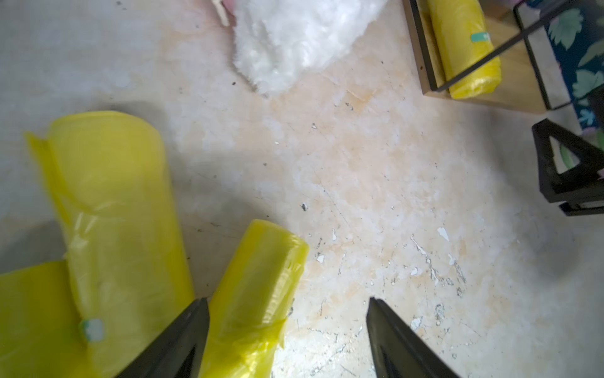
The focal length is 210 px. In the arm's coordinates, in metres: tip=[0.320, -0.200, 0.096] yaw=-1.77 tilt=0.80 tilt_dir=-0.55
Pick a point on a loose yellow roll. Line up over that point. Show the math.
Loose yellow roll: at (255, 281)
Going straight down, the gripper lands at: (272, 295)
Gap right in the picture ≈ -0.010 m
Gap up in the picture ≈ 0.008 m
Picture right, in the arm's axes = (cos(yaw), sin(yaw)) = (cos(-1.77), sin(-1.77)) = (-0.198, -0.980)
Picture up, in the arm's axes = (-sin(yaw), cos(yaw)) = (0.980, -0.198)
Move = gap right × picture right + gap up × picture up = -0.010 × (-0.198, -0.980) + 0.008 × (0.980, -0.198) = (0.010, 0.008) m
Goal = tip + move = (0.320, -0.200) + (0.010, 0.008) = (0.330, -0.192) m
Length of the move = √(0.010² + 0.008²) = 0.013 m
Lined up already (within 0.02 m)? 0.013 < 0.02, so yes
